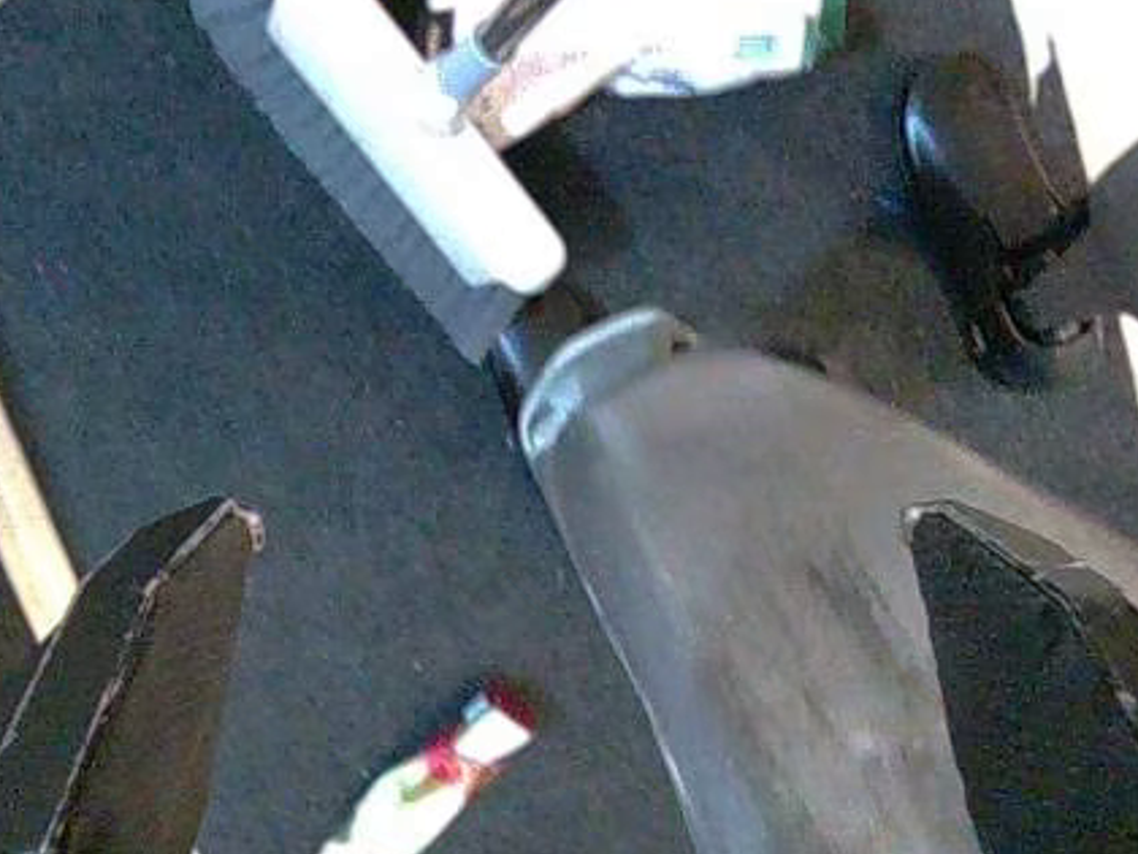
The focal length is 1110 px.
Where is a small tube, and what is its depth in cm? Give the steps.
Location: (418, 793)
Edges: (396, 762), (453, 819)
Size in the image = sqrt((453 - 396)**2 + (819 - 762)**2) = 81 px
Real size ~ 4.6 cm
Distance from the camera = focal length * real size / size in the image = 1110 * 4.6 / 81 = 63.0 cm
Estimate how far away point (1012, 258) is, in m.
0.608
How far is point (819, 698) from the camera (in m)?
0.120
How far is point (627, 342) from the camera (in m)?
0.277
